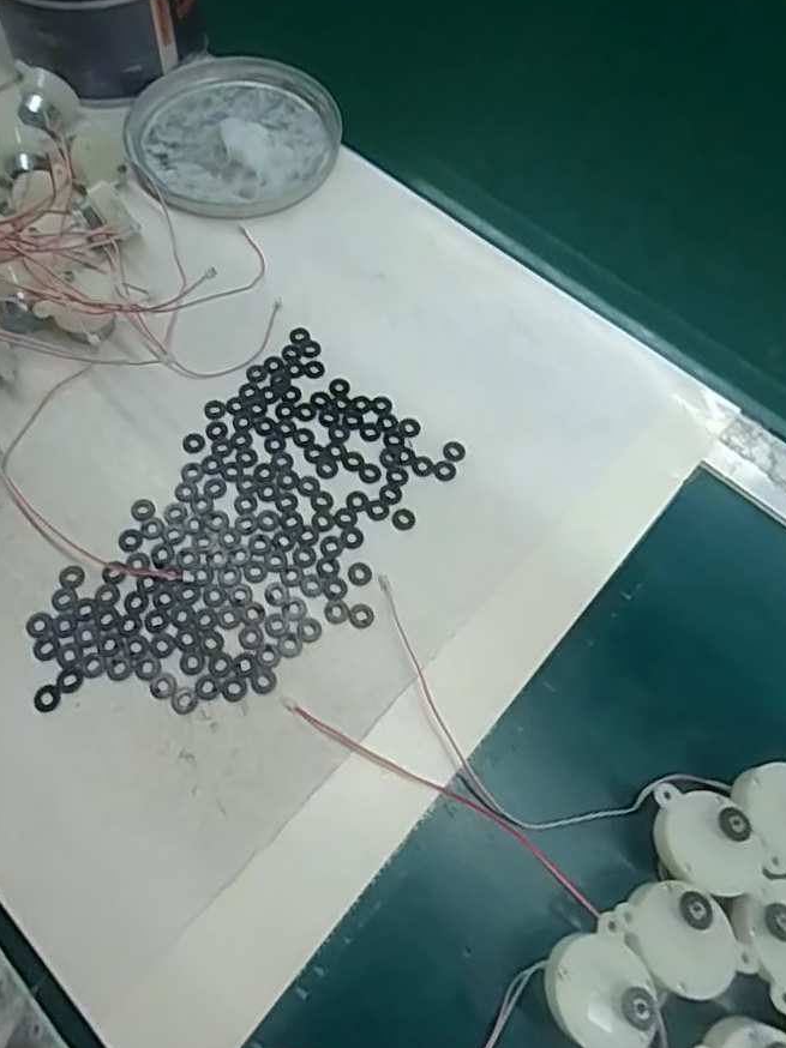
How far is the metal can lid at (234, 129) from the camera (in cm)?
42.6
